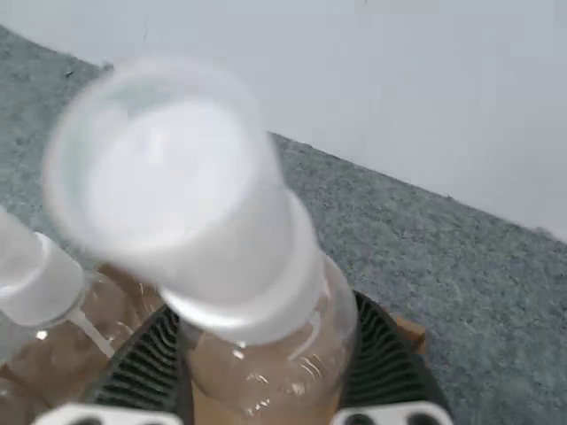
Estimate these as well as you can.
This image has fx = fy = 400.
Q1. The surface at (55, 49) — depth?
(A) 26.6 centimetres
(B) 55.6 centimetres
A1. B

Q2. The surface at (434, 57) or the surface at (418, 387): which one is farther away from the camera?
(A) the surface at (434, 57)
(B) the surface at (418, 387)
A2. A

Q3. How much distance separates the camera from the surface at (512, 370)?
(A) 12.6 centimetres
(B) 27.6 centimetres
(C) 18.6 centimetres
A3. B

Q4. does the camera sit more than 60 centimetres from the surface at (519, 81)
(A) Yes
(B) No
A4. B

